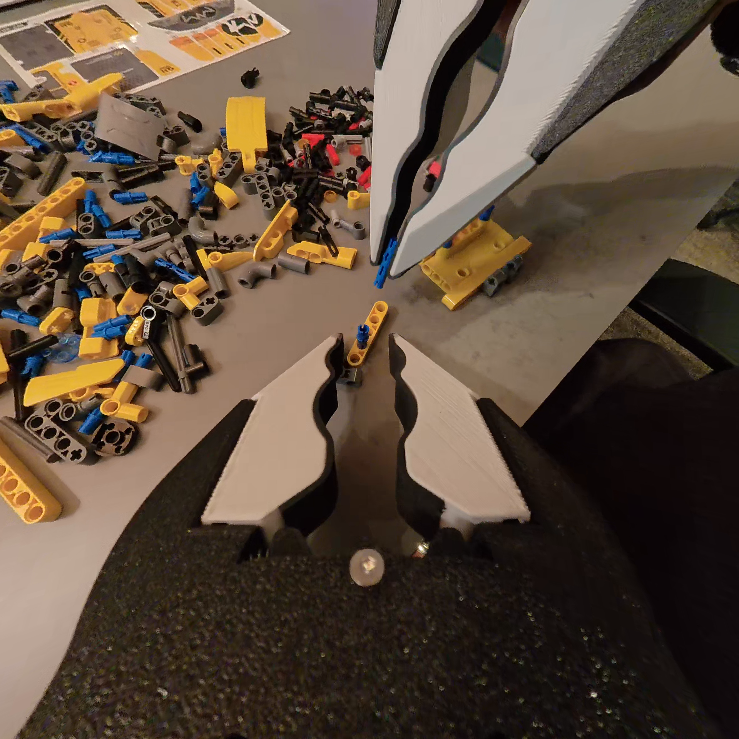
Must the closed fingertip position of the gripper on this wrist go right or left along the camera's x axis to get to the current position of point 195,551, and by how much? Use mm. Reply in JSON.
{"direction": "left", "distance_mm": 32}

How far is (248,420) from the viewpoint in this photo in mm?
87

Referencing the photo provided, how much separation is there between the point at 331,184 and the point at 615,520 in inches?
9.28

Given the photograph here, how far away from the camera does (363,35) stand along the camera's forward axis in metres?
0.27

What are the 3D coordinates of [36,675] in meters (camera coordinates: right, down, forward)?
(-0.115, 0.105, 0.107)

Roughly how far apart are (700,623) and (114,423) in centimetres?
23.3

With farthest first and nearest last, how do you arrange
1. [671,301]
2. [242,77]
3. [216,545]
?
[671,301] → [242,77] → [216,545]

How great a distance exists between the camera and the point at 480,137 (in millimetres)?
98

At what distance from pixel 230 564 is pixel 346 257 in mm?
153

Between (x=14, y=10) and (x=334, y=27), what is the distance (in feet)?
0.83

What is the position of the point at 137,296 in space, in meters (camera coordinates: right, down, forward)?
(-0.114, -0.036, 0.153)

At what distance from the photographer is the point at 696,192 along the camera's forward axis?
0.733ft

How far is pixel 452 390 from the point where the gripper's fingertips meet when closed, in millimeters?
63

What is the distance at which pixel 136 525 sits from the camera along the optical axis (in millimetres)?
62

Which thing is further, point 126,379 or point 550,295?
point 550,295

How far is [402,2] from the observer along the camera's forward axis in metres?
0.10

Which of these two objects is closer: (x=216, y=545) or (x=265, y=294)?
(x=216, y=545)

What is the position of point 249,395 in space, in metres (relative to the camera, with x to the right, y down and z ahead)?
(-0.057, 0.013, 0.148)

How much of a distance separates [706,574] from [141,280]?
25.9 cm

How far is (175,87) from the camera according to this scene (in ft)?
0.74

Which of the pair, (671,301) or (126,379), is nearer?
(126,379)

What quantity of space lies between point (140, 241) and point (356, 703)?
0.21 m

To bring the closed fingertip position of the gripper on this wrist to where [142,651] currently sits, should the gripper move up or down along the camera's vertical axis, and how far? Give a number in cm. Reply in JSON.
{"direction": "down", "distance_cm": 5.3}

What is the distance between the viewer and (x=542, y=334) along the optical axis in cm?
17.1

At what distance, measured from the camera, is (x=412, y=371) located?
0.354 ft

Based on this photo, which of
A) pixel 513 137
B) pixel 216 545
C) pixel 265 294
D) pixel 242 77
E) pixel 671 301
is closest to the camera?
pixel 216 545

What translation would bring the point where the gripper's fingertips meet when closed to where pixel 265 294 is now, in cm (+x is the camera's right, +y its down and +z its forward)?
(-5.7, -2.6, 1.6)
